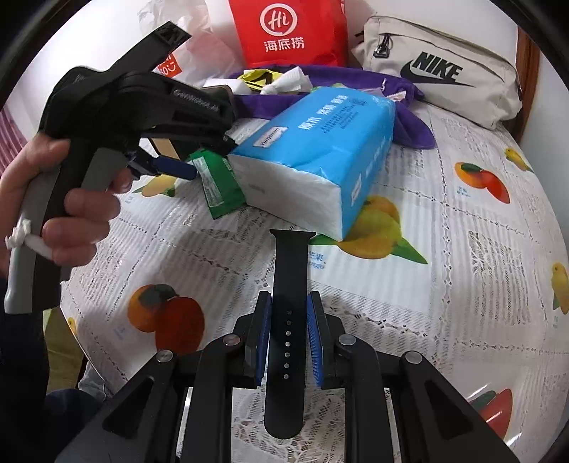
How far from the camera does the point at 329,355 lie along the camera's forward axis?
7.2 cm

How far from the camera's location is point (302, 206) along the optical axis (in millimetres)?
146

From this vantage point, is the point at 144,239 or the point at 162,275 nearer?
the point at 162,275

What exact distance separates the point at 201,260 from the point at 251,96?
24.4 centimetres

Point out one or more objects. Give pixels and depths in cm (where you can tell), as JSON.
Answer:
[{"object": "beige Nike bag", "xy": [437, 78]}, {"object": "black watch strap", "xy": [292, 256], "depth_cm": 14.4}, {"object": "green packet", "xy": [217, 185], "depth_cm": 20.6}, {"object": "tissue pack", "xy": [320, 142], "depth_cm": 12.9}]

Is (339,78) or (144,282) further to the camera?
(339,78)

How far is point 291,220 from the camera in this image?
0.547 feet

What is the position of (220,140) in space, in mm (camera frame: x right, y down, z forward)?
(-55, -81, 155)

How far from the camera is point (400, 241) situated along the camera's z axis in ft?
0.482

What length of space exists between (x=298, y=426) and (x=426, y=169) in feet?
0.794

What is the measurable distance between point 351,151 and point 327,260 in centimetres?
7.4

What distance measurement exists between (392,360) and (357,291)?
0.066 metres

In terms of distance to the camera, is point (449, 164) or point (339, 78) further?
point (339, 78)

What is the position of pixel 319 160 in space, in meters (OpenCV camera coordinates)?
(0.018, -0.048, 0.122)

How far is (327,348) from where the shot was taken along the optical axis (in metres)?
0.074

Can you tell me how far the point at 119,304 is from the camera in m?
0.148

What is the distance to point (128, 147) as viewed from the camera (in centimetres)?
10.5

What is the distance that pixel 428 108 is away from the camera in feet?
0.893
